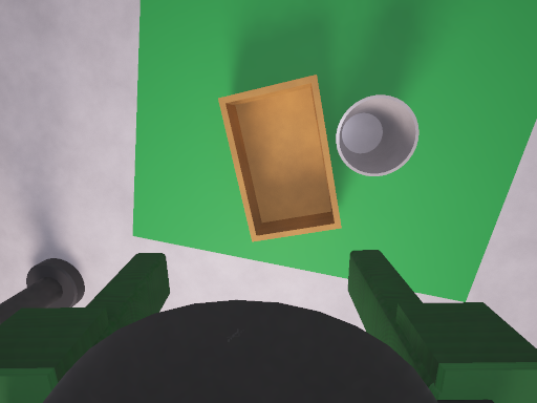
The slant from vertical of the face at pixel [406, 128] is 8 deg.
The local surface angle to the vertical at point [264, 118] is 90 deg.
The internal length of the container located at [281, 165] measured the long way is 16 centimetres.
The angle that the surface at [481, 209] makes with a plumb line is 90 deg.
